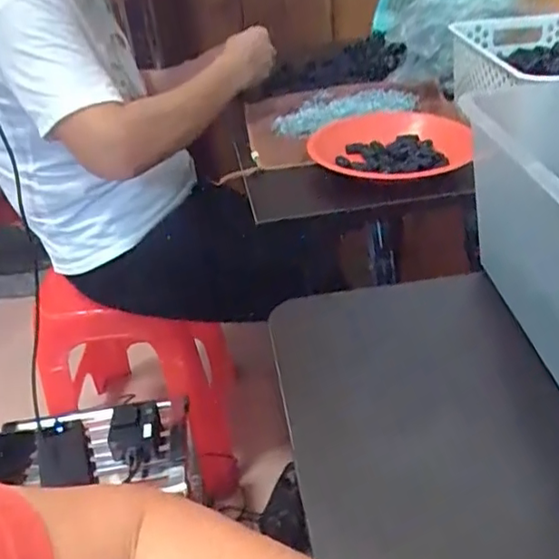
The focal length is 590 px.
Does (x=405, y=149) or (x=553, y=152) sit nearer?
(x=553, y=152)

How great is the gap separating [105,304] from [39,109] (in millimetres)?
368

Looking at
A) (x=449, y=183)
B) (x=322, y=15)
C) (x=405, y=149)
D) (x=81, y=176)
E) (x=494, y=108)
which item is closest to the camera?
(x=494, y=108)

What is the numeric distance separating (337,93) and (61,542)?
87.6cm

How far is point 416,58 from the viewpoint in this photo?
3.067 ft

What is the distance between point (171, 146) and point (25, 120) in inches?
7.95

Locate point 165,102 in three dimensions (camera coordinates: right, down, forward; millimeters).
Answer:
(-151, -236, 783)

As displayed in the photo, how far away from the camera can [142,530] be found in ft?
0.891

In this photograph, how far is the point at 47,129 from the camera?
76.5 centimetres

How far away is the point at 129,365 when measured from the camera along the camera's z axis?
1.631 metres

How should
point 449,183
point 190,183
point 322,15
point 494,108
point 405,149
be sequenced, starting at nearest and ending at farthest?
point 494,108, point 449,183, point 405,149, point 190,183, point 322,15

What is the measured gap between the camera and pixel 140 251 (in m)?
0.982

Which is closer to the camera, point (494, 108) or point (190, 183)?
point (494, 108)

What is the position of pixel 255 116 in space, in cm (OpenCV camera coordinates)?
(-3.7, -24.9, 90.0)

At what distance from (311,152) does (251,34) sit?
329 millimetres

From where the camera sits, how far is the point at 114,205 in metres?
0.941

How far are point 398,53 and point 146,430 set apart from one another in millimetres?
758

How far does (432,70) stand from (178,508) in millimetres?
842

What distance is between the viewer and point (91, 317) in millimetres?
1031

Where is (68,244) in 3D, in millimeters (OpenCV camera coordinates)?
(-333, -55, 928)

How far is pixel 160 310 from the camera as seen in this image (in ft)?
3.239

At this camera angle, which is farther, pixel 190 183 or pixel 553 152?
pixel 190 183

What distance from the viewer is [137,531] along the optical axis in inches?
10.69
